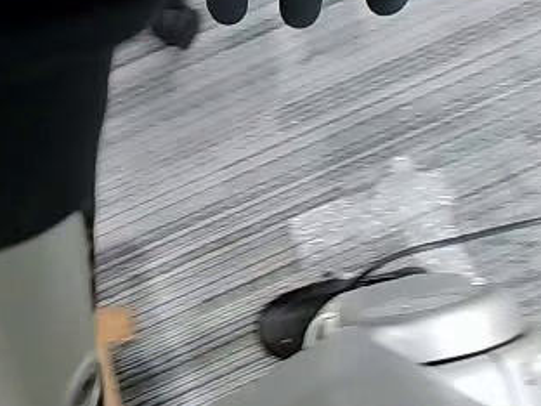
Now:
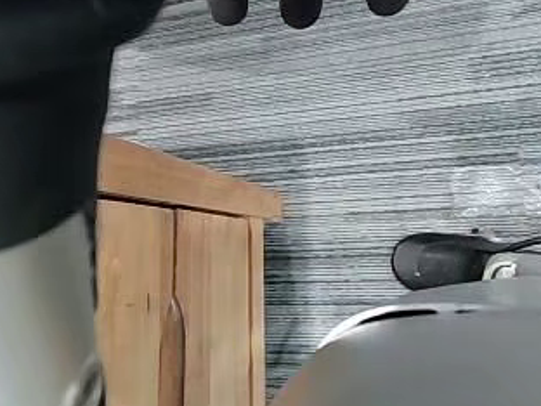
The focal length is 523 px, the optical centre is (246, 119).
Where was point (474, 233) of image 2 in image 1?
[327, 276]
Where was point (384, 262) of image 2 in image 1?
[252, 341]
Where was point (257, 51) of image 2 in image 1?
hidden
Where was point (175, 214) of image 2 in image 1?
out of view
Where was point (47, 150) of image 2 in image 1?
on the gripper
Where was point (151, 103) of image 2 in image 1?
out of view
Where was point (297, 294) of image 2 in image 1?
out of view
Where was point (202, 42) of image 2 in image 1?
hidden
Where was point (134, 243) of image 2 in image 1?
out of view
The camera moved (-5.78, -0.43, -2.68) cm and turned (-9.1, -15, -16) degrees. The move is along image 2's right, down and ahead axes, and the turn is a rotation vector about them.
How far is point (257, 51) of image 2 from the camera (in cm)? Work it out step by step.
In image 1: hidden, so can't triangulate
Depth ~ 73.6 cm
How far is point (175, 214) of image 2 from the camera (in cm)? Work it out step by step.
In image 1: out of view, so can't triangulate
Depth ~ 41.9 cm
